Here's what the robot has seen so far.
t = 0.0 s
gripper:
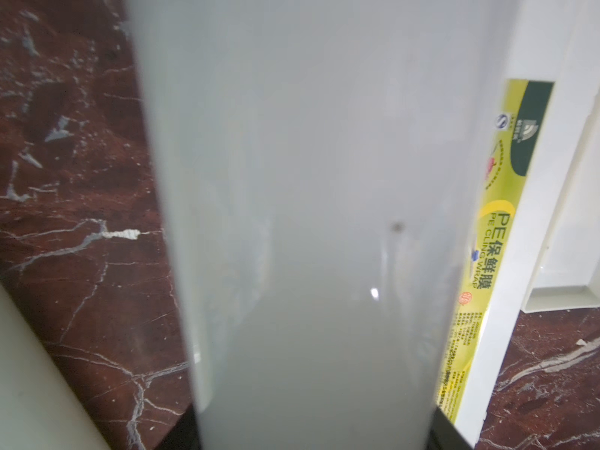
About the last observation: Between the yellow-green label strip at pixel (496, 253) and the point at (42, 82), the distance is 24.5 cm.
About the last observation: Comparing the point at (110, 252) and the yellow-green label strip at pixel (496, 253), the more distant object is the point at (110, 252).
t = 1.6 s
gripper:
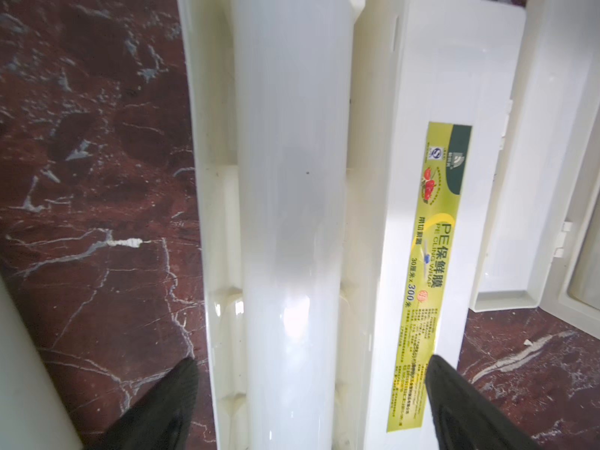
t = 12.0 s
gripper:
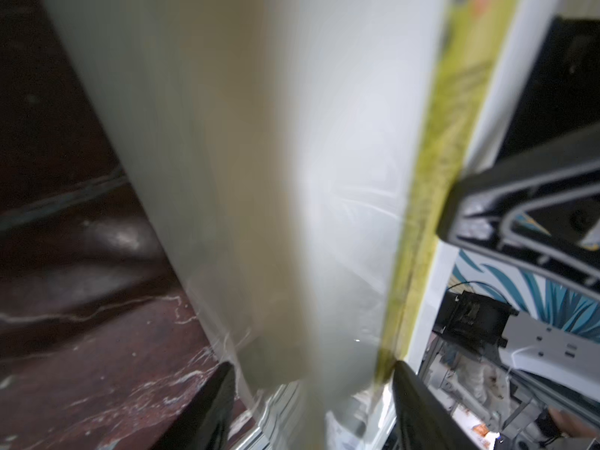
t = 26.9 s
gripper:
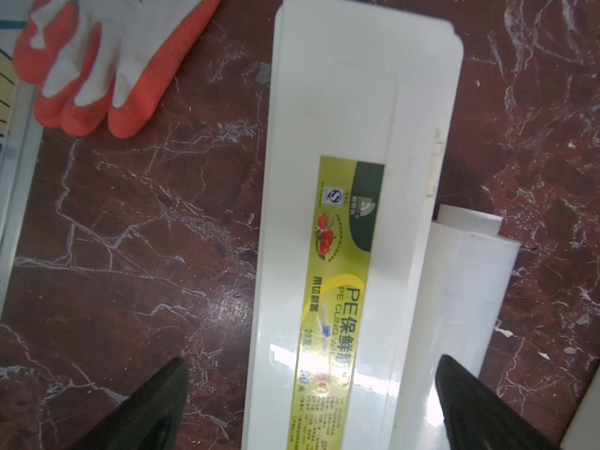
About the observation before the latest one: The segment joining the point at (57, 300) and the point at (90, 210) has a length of 2.7 cm.
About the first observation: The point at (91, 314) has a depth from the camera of 16.7 cm.
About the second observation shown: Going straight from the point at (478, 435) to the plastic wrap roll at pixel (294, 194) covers 9.5 cm.
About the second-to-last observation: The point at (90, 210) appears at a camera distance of 7.3 cm.
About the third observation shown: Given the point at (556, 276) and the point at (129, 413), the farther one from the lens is the point at (129, 413).
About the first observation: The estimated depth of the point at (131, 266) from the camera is 15.8 cm.
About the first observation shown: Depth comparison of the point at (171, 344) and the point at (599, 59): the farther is the point at (171, 344).
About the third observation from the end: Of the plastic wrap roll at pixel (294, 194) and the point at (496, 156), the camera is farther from the point at (496, 156).
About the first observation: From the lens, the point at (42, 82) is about 12.7 cm away.
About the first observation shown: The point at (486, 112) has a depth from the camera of 11.0 cm.
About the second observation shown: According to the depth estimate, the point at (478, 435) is 6.5 cm from the camera.
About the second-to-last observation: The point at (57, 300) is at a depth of 7.6 cm.
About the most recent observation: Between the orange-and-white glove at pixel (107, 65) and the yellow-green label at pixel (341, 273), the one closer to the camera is the yellow-green label.
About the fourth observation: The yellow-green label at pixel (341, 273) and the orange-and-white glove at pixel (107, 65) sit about 18.9 cm from each other.
